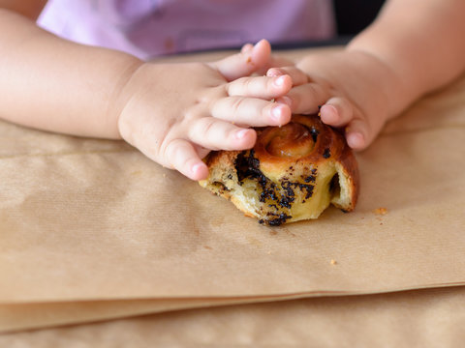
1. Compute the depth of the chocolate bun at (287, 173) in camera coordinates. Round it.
Approximately 41 centimeters.
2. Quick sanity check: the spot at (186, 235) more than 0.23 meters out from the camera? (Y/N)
Y.
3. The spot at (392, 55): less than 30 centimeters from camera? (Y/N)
N.
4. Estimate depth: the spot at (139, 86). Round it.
Approximately 44 centimeters.
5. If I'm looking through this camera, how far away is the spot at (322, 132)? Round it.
Approximately 43 centimeters.
